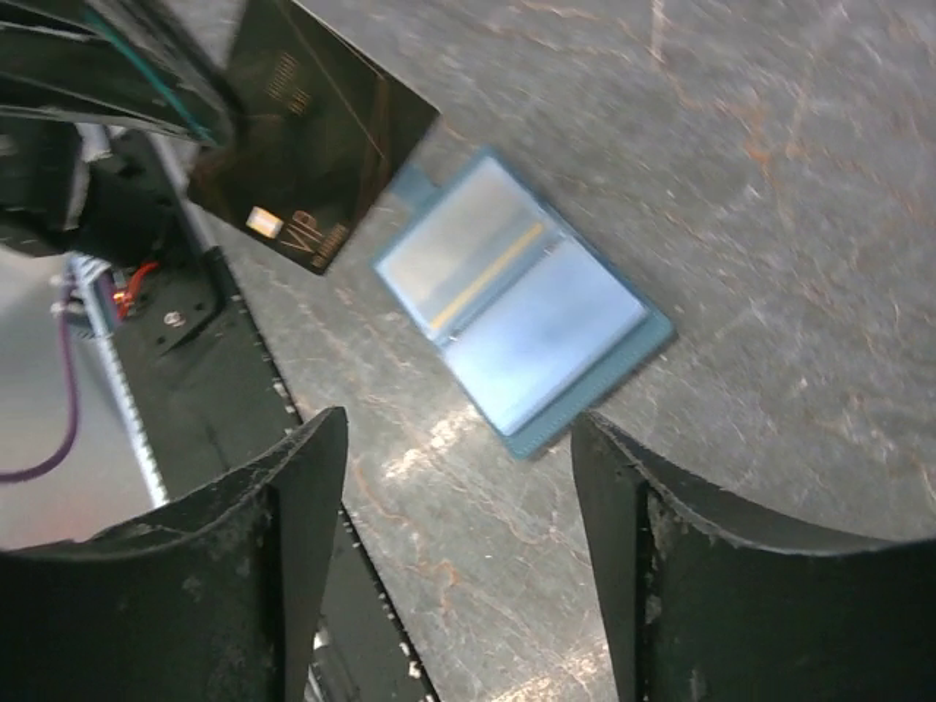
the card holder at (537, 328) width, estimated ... 0.099 m.
